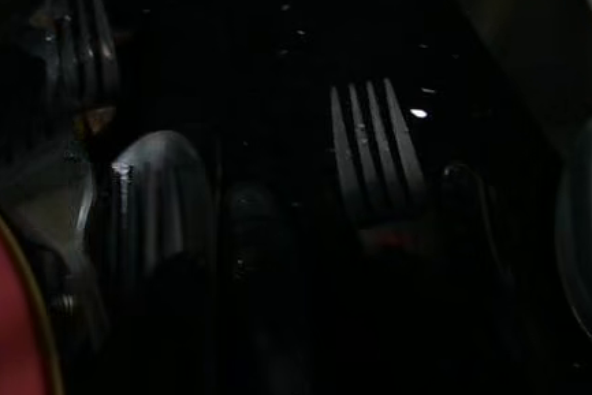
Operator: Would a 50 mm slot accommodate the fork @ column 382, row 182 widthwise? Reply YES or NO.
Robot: YES
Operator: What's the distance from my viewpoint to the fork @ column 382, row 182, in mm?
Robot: 161
